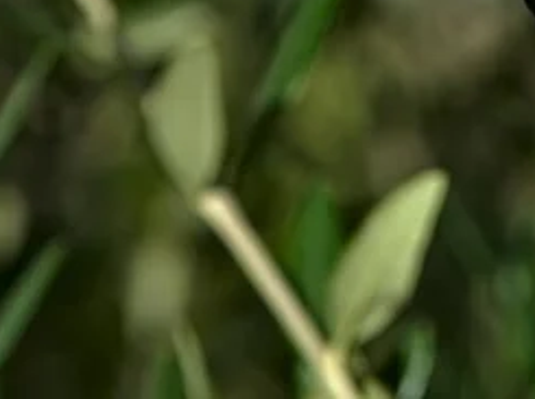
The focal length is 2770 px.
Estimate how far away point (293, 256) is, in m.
0.567
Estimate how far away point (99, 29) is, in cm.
64.4
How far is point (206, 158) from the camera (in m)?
0.585
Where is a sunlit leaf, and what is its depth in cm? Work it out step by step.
Pixel: (385, 258)
Edges: (339, 345), (433, 171)
Span in pixels = sqrt((433 - 339)^2 + (345 - 171)^2) = 198 px
Real span ≈ 4.0 cm
Depth = focal length * real span / span in pixels = 2770 * 4.0 / 198 = 56.0 cm
